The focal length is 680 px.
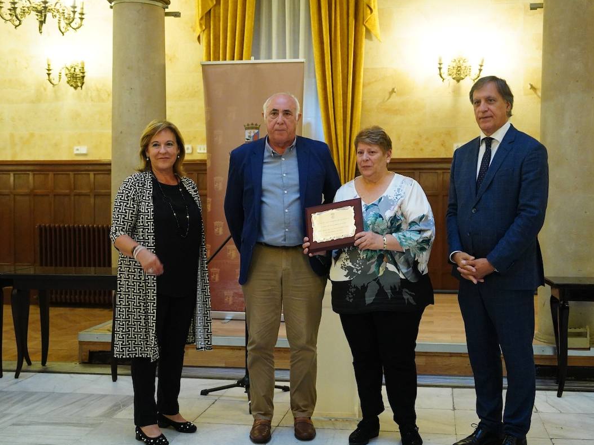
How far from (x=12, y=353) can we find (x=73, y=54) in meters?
4.36

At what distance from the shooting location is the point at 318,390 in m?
4.05

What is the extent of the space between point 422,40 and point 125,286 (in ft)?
19.0

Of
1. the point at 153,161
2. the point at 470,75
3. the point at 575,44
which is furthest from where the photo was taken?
the point at 470,75

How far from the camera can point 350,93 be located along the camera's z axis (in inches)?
321

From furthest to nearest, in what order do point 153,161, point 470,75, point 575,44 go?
point 470,75 → point 575,44 → point 153,161

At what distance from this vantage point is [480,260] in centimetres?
322

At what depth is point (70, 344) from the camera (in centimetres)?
641

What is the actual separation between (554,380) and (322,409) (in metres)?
1.92

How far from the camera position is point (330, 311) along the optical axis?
4.09m

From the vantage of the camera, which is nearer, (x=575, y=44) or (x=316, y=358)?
(x=316, y=358)

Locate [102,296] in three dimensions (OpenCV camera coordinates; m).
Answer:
(-2.39, 0.91, 8.50)

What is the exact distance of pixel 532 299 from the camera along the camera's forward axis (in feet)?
10.6

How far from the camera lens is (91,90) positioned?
880cm

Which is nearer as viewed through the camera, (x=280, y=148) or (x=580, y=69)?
(x=280, y=148)

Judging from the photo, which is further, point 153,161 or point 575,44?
point 575,44

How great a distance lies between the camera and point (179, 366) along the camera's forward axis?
3.81 m

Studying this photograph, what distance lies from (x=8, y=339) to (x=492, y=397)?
485cm

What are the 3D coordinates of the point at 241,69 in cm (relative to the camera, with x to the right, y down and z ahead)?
(-49, -138, 618)

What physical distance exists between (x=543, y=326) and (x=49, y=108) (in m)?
6.66

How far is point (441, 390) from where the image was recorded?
4715 millimetres

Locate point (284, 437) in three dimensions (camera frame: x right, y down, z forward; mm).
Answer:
(-69, 1183, 3755)

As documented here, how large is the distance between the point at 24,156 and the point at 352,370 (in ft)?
21.4
